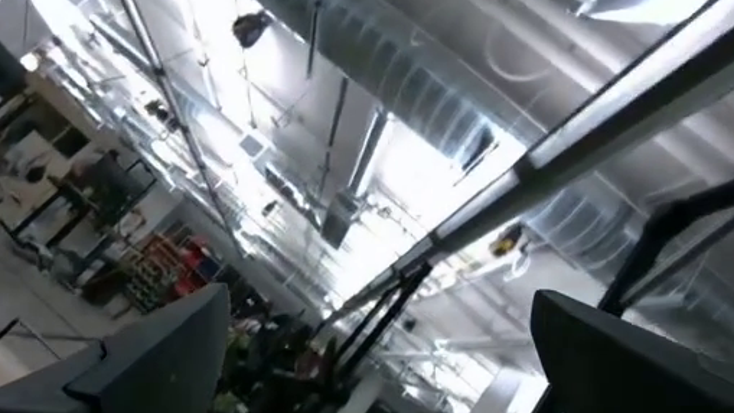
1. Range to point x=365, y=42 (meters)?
Around 2.322 m.
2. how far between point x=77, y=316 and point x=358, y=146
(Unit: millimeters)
They're about 3003 mm apart.
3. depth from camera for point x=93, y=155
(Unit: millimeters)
It's 4564 mm away.
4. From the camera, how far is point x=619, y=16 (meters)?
1.540 m or so.
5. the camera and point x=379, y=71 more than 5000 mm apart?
Nope
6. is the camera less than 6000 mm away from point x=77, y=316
Yep
